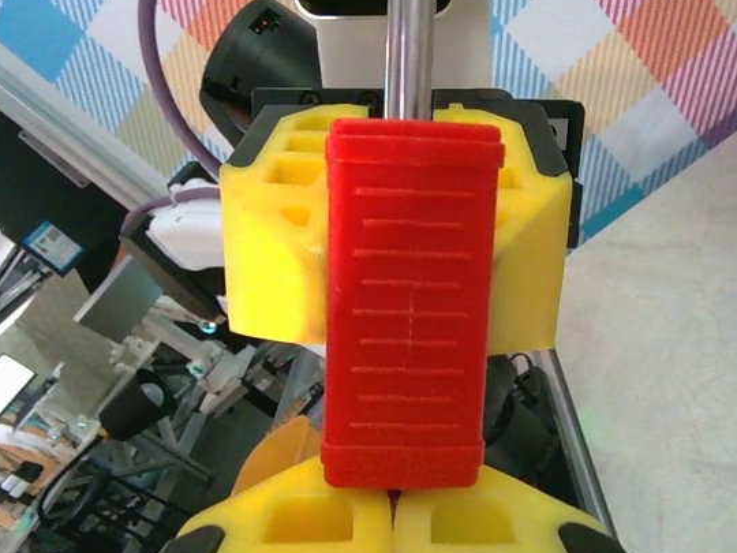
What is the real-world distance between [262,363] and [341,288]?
4.273 feet

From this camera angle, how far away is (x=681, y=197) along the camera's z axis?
0.57 meters

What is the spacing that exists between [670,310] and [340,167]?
0.50m

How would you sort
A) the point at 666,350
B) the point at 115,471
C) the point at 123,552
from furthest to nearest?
1. the point at 115,471
2. the point at 123,552
3. the point at 666,350

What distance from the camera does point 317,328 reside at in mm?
85

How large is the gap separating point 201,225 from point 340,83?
10.58 inches

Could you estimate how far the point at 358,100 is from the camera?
14.5cm

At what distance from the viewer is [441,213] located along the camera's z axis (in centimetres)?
6.2

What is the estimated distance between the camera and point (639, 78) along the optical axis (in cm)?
60.7

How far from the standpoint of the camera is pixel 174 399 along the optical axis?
1273mm

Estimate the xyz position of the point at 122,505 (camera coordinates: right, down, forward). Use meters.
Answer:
(-1.433, 1.334, 3.155)

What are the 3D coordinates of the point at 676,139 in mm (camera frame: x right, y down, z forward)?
(376, -167, 639)

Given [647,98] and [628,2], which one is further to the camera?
[647,98]

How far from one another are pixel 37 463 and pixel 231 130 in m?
3.53

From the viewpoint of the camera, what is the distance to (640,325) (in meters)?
0.49

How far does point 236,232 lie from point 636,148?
673mm

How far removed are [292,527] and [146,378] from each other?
1.30 m

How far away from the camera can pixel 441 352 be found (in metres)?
0.07

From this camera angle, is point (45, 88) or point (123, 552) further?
point (123, 552)

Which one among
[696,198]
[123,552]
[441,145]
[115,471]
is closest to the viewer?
[441,145]

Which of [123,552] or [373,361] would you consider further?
[123,552]

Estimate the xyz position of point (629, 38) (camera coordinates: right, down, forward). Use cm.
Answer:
(29.4, -26.7, 58.7)

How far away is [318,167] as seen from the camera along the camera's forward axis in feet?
0.34
